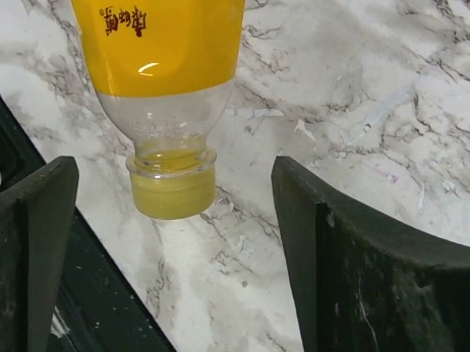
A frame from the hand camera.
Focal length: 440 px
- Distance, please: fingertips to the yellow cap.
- Roughly 13 mm
